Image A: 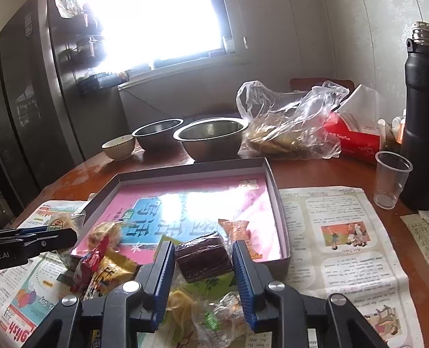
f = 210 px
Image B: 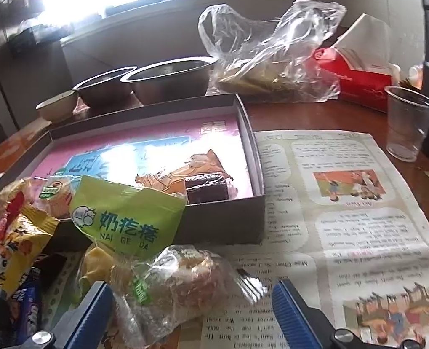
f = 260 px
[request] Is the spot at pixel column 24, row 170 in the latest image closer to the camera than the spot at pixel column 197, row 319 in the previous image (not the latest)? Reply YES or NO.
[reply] NO
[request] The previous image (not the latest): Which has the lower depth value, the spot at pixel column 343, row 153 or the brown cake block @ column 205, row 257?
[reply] brown cake block @ column 205, row 257
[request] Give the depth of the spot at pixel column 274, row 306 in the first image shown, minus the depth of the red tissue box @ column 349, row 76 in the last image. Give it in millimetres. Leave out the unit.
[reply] -310
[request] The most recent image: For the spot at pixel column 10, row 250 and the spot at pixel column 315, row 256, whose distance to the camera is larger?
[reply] spot at pixel column 315, row 256
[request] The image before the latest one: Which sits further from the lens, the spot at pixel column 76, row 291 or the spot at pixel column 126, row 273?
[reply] spot at pixel column 76, row 291
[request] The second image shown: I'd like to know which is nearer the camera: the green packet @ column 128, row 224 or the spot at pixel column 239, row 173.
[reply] green packet @ column 128, row 224
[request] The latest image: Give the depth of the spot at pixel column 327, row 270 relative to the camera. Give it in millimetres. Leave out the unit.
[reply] 145
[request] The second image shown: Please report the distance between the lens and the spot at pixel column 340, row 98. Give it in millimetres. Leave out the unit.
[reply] 408
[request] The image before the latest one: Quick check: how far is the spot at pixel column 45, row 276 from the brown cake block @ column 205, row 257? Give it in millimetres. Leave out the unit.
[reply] 292
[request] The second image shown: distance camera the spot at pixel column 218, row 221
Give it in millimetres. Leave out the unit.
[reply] 161
